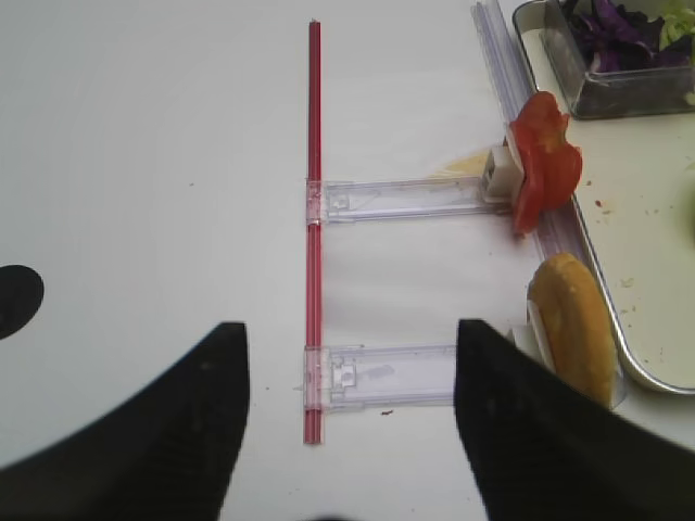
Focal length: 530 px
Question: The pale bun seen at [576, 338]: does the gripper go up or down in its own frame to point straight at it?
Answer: down

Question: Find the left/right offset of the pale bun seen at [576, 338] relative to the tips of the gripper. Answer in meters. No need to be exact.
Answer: 0.11 metres to the right

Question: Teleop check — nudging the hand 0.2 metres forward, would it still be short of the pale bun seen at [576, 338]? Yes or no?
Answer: no

